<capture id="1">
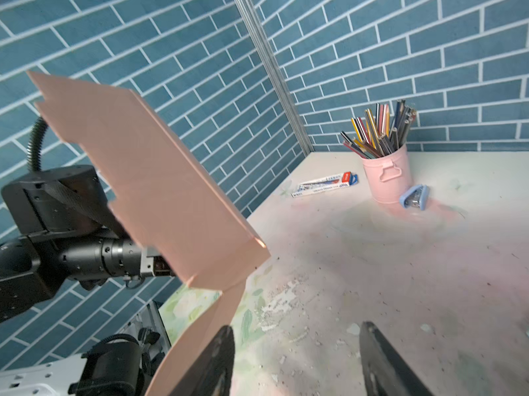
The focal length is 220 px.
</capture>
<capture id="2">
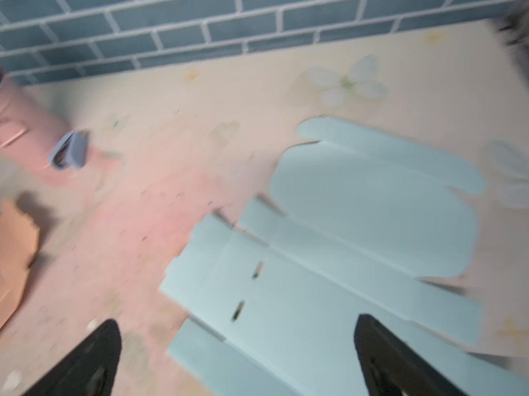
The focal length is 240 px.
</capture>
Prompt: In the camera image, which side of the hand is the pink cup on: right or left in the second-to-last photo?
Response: Right.

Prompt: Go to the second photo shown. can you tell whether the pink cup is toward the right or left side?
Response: Left.

